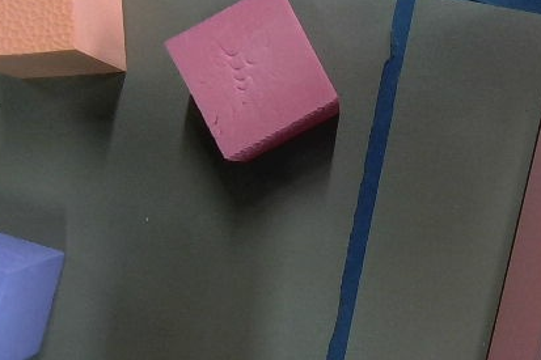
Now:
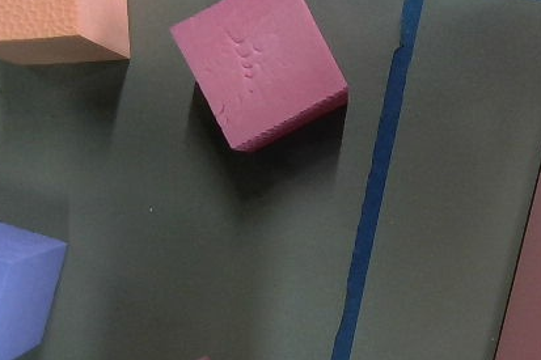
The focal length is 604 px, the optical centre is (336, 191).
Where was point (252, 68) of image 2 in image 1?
[244, 81]
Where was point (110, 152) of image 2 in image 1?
[107, 163]
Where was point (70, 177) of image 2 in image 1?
[67, 187]
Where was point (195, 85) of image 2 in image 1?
[190, 97]
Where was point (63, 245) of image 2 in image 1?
[61, 254]
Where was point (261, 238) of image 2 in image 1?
[255, 247]
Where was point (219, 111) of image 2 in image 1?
[213, 123]
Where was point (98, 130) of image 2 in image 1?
[95, 141]
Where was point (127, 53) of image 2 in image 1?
[123, 65]
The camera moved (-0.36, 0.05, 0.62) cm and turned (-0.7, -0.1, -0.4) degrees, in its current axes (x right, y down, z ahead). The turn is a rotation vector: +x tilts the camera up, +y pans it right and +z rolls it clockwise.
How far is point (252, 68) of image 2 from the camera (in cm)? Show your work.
Same point in image 1: (244, 81)
Lens distortion: small
With the camera's turn undone = (244, 81) rotated by (0.7, 0.1, 0.4) degrees = (246, 73)
Shift in x = 246 - 252 = -6 px, too small to triangulate
Depth: about 25.8 cm
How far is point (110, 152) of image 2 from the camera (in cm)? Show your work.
Same point in image 1: (107, 163)
Lens distortion: small
With the camera's turn undone = (107, 163) rotated by (0.7, 0.1, 0.4) degrees = (108, 154)
Shift in x = 108 - 110 = -2 px, too small to triangulate
Depth: about 31.7 cm
